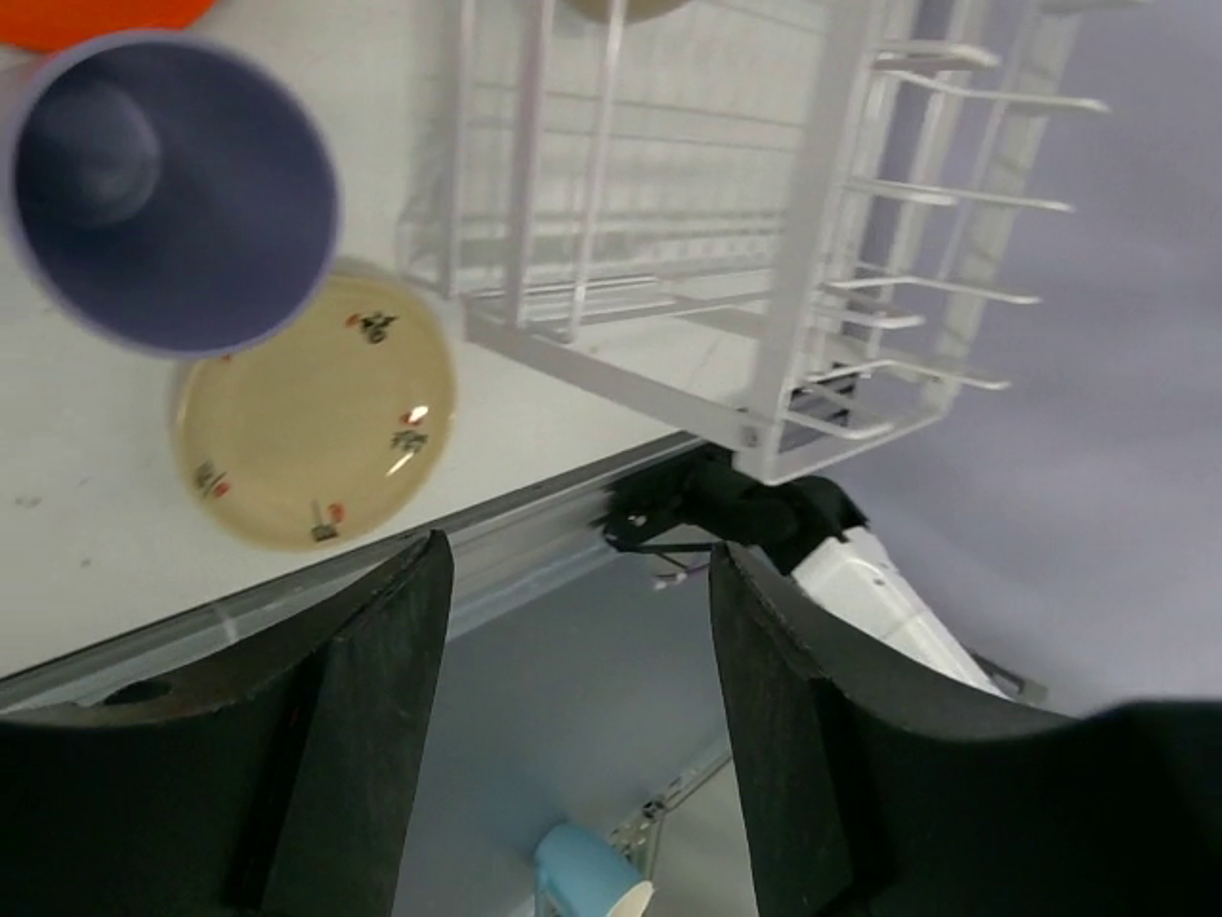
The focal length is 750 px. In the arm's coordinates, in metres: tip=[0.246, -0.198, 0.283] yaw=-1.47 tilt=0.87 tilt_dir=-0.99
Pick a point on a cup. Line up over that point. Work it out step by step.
Cup: pixel (172, 190)
Spot straight below the gripper: (132, 279)
Offset right in the picture ≈ 0.020 m
Offset up in the picture ≈ 0.035 m
Picture right, in the arm's axes = (cos(yaw), sin(yaw)) = (cos(-1.47), sin(-1.47)) = (0.101, -0.995)
Picture up, in the arm's axes = (-sin(yaw), cos(yaw)) = (0.995, 0.101)
Move = offset right × picture right + offset up × picture up = 0.020 × (0.101, -0.995) + 0.035 × (0.995, 0.101) = (0.037, -0.016) m
Target = tip + move = (0.246, -0.198) + (0.037, -0.016) = (0.283, -0.214) m
Distance to move = √(0.037² + (-0.016)²) = 0.040 m
Lined up to begin with (within 0.02 m)? 0.040 ≥ 0.02, so no
